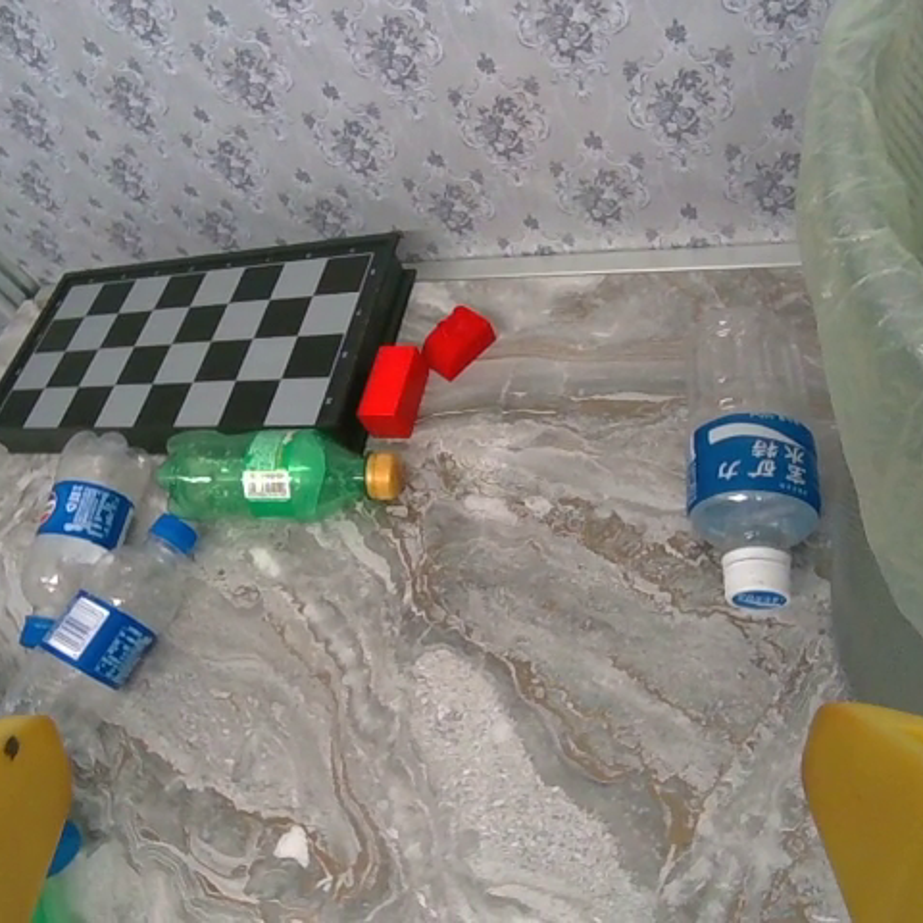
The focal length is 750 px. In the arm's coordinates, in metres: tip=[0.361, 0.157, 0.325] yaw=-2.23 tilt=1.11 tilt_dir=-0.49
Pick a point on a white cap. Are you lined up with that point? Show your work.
White cap: pixel (756, 575)
Where the gripper would land if lowered straight down: below the image
Offset right in the image ≈ 0.072 m
Offset up in the image ≈ 0.138 m
Image right, in the arm's axes = (cos(yaw), sin(yaw)) = (cos(-2.23), sin(-2.23)) = (-0.612, -0.790)
Image up, in the arm's axes = (-sin(yaw), cos(yaw)) = (0.790, -0.612)
Move = offset right · image right + offset up · image up = 0.072 · (-0.612, -0.790) + 0.138 · (0.790, -0.612) = (0.065, -0.141) m
Goal = tip + move = (0.361, 0.157) + (0.065, -0.141) = (0.426, 0.016) m
Distance to move = √(0.065² + (-0.141)²) = 0.155 m
Lined up (within 0.02 m)? 0.155 ≥ 0.02, so no
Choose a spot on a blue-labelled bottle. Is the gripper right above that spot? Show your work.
Blue-labelled bottle: pixel (756, 500)
Where the gripper would land if lowered straight down: below the image
Offset right in the image ≈ 0.081 m
Offset up in the image ≈ 0.169 m
Image right, in the arm's axes = (cos(yaw), sin(yaw)) = (cos(-2.23), sin(-2.23)) = (-0.612, -0.790)
Image up, in the arm's axes = (-sin(yaw), cos(yaw)) = (0.790, -0.612)
Move = offset right · image right + offset up · image up = 0.081 · (-0.612, -0.790) + 0.169 · (0.790, -0.612) = (0.084, -0.167) m
Goal = tip + move = (0.361, 0.157) + (0.084, -0.167) = (0.445, -0.010) m
Distance to move = √(0.084² + (-0.167)²) = 0.187 m
Lined up (within 0.02 m)? 0.187 ≥ 0.02, so no
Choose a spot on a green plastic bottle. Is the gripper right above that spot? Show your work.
Green plastic bottle: pixel (274, 472)
Where the gripper would land if lowered straight down: below the image
Offset right in the image ≈ -0.184 m
Offset up in the image ≈ 0.252 m
Image right, in the arm's axes = (cos(yaw), sin(yaw)) = (cos(-2.23), sin(-2.23)) = (-0.612, -0.790)
Image up, in the arm's axes = (-sin(yaw), cos(yaw)) = (0.790, -0.612)
Move = offset right · image right + offset up · image up = -0.184 · (-0.612, -0.790) + 0.252 · (0.790, -0.612) = (0.312, -0.009) m
Goal = tip + move = (0.361, 0.157) + (0.312, -0.009) = (0.673, 0.148) m
Distance to move = √(0.312² + (-0.009)²) = 0.312 m
Lined up (within 0.02 m)? 0.312 ≥ 0.02, so no
